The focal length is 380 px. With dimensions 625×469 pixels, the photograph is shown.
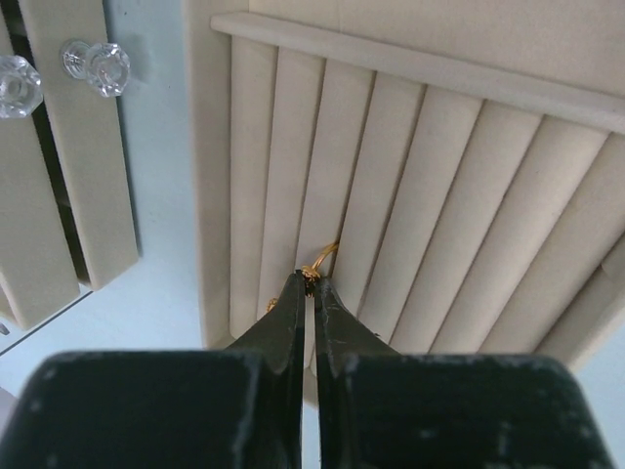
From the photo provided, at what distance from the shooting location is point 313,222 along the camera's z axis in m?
0.14

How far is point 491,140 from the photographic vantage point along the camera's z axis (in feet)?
0.33

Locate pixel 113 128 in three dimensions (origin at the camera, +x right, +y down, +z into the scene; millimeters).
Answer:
(-90, -49, 169)

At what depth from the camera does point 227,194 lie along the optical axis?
149mm

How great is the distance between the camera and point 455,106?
0.10 m

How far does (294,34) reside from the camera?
10.7 cm

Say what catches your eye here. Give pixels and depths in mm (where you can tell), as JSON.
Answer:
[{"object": "small gold ring", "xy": [310, 275]}, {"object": "beige slotted tray", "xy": [439, 195], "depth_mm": 114}]

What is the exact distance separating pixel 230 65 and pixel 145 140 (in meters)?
0.07

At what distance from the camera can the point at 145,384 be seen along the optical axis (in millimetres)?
33

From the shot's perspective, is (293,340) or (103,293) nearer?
(293,340)

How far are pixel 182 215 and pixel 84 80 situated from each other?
0.07 metres

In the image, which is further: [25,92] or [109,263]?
[109,263]

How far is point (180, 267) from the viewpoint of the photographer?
213mm

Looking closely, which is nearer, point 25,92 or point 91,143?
point 25,92

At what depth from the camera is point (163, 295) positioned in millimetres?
236

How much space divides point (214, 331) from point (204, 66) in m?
0.12

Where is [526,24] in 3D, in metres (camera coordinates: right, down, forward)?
(0.052, -0.052, 0.092)

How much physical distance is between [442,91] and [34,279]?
0.18m
